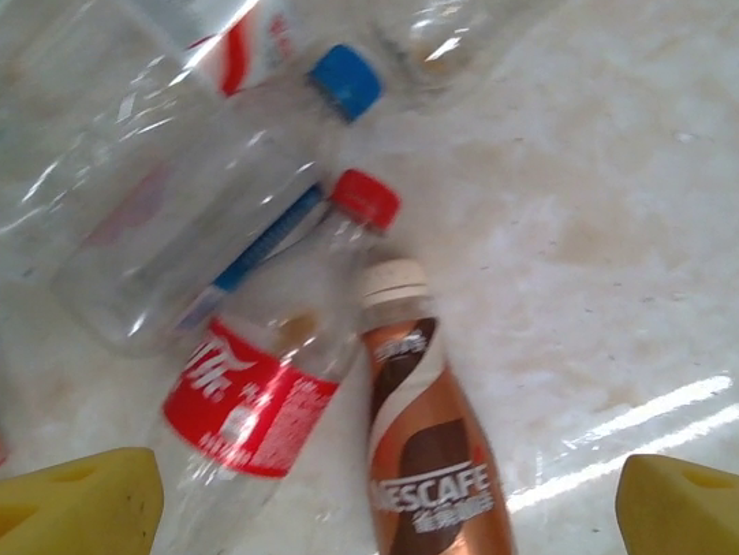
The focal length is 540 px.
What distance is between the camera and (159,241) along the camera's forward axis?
23.0 cm

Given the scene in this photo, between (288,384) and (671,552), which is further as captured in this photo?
(288,384)

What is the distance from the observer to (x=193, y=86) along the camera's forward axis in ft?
0.73

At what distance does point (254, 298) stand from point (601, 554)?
208mm

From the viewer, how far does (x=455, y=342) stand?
0.27m

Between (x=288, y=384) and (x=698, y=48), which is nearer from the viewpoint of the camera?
(x=288, y=384)

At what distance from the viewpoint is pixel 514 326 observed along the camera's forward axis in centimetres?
26.4

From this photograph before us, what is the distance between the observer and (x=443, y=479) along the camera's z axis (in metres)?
0.21

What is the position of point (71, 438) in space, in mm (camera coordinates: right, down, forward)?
(-148, 80, 268)

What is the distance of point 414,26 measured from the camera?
274mm

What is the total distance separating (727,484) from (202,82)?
22.1 centimetres

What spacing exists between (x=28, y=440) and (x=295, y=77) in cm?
22.5

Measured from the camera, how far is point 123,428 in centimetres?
26.8

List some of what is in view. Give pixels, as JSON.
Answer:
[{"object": "clear red-label bottle", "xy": [250, 406]}]

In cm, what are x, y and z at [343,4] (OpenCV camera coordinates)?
(-1.3, -14.0, 27.5)

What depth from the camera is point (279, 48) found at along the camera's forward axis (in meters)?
0.24

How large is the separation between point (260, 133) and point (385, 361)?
0.389 ft

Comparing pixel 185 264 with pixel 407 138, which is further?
pixel 407 138
